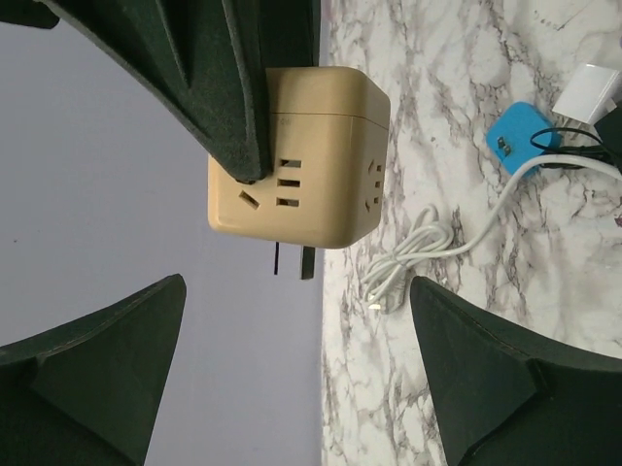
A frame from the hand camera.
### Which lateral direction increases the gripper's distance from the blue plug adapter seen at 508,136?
left

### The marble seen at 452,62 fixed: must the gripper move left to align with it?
no

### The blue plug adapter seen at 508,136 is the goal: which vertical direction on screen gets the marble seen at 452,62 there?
down

